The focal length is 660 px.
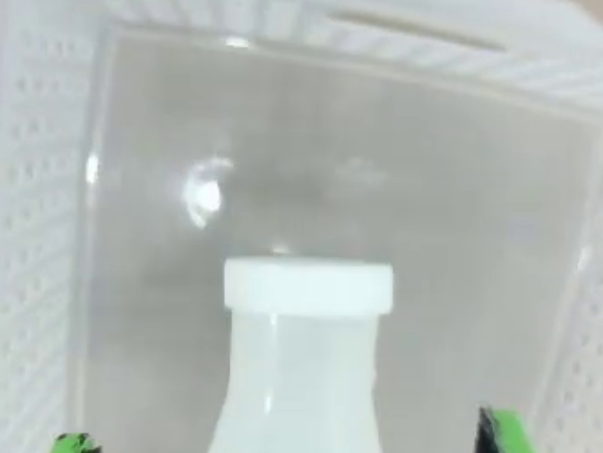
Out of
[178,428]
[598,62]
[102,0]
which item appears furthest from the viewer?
[178,428]

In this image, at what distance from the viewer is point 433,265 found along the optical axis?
23.1cm

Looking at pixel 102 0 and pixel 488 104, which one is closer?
pixel 102 0

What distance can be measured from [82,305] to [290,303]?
0.091 meters

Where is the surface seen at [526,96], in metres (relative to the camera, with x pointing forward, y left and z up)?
(0.223, -0.080, 0.047)

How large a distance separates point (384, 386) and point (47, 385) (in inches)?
4.80

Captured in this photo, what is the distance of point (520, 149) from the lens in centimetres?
22.6

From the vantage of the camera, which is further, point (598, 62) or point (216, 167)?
point (216, 167)

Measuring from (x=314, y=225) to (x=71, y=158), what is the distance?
0.085m

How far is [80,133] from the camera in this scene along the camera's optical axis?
20.9 centimetres

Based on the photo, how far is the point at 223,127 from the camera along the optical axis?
21.7 cm

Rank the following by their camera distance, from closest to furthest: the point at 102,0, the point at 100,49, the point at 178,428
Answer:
the point at 102,0
the point at 100,49
the point at 178,428

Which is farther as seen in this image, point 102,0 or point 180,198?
point 180,198

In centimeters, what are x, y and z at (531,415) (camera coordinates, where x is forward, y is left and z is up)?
(24.5, -9.3, -7.4)

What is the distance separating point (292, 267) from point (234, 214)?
0.054m

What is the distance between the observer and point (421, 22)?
0.503 feet

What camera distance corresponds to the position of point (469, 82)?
0.220 meters

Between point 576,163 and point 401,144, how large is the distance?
68 millimetres

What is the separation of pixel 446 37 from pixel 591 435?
0.482ft

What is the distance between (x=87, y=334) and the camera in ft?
0.738

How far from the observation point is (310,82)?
21.7 centimetres

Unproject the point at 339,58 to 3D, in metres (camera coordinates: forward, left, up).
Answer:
(0.216, -0.013, 0.056)

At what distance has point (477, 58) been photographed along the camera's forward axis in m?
0.191
